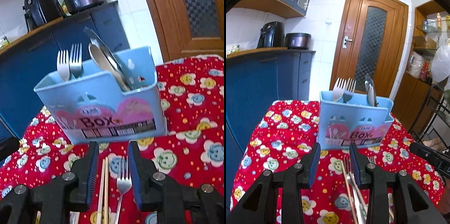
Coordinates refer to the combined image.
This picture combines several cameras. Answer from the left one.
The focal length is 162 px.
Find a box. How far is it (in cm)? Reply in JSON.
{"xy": [103, 104], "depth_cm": 22.0}
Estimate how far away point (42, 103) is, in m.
0.740
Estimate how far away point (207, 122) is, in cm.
23.6
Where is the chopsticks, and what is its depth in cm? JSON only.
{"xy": [102, 190], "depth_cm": 20.1}
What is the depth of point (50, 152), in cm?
31.4
